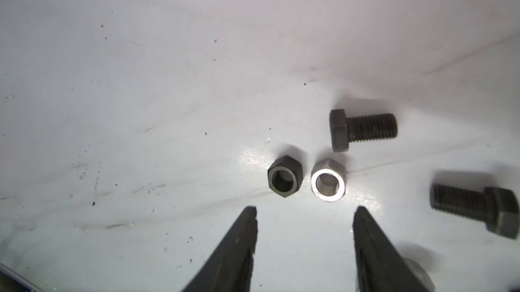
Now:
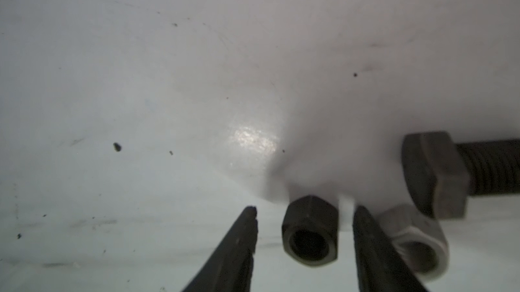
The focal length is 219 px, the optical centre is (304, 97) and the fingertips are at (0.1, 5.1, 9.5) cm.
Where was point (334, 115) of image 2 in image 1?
[296, 106]
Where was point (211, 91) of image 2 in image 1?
[231, 96]
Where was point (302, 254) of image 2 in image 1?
[278, 188]
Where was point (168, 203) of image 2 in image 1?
[201, 168]
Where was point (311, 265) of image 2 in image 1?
[283, 195]
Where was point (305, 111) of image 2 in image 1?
[281, 105]
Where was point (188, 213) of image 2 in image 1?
[213, 174]
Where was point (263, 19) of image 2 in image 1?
[259, 57]
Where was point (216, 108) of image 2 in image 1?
[233, 106]
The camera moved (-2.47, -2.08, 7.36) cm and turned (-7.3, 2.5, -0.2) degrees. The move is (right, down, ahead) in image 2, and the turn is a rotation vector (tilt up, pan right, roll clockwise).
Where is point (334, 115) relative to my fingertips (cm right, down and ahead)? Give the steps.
Match in image 1: (296, 106)
Lens distortion: small
Without the rotation = (296, 106) rotated by (7.3, -2.5, 0.2) degrees = (286, 78)
Shift in x = 286 - 334 = -48 px
Pixels from centre = 286 - 304 = -18 px
Depth = (focal length * move right - pixels from centre * move ahead) / shift = (219 * (-2.47) - (-18) * 7.36) / (-48) = (-540.93 - (-132.48)) / (-48) = -408.45 / (-48) = 8.5 cm
Right of the camera = (x - centre x) * depth / focal length = (334 - 304) * 8.5 / 219 = 1.2 cm
Down from the camera = (y - centre y) * depth / focal length = (115 - 97) * 8.5 / 219 = 0.7 cm
Offset = (right, down, depth) - fingertips = (1.2, 0.7, 8.5) - (0.1, 5.1, 9.5) = (1.1, -4.4, -1.0) cm
Between the fingers? no
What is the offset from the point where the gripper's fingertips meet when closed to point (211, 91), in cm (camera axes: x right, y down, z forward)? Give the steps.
Match in image 1: (231, 96)
Lens distortion: small
Without the rotation = (231, 96) rotated by (7.3, -2.5, 0.2) degrees = (220, 67)
Shift in y = 67 - 91 = -24 px
Pixels from centre = 67 - 97 = -30 px
Depth = (focal length * move down - pixels from centre * move ahead) / shift = (219 * (-2.08) - (-30) * 7.36) / (-24) = (-455.52 - (-220.8)) / (-24) = -234.72 / (-24) = 9.8 cm
Right of the camera = (x - centre x) * depth / focal length = (211 - 304) * 9.8 / 219 = -4.2 cm
Down from the camera = (y - centre y) * depth / focal length = (91 - 97) * 9.8 / 219 = -0.3 cm
Offset = (right, down, depth) - fingertips = (-4.2, -0.3, 9.8) - (0.1, 5.1, 9.5) = (-4.3, -5.4, 0.3) cm
Between the fingers? no
